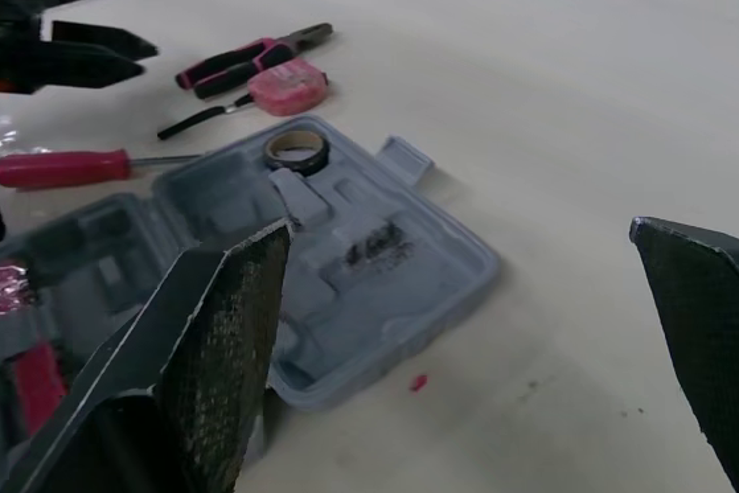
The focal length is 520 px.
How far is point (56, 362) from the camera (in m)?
0.222
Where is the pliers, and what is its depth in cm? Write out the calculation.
Location: (230, 69)
Edges: (183, 88), (332, 28)
Span in pixels = sqrt((332 - 183)^2 + (88 - 28)^2) = 161 px
Real span ≈ 15.0 cm
Distance from the camera = focal length * real span / span in pixels = 520 * 15.0 / 161 = 48.4 cm
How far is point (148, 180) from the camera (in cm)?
34.9
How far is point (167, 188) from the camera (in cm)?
31.4
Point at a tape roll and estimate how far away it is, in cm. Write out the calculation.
Location: (300, 151)
Edges: (263, 153), (328, 153)
Span in pixels = 328 - 263 = 65 px
Real span ≈ 4.4 cm
Distance from the camera = focal length * real span / span in pixels = 520 * 4.4 / 65 = 35.2 cm
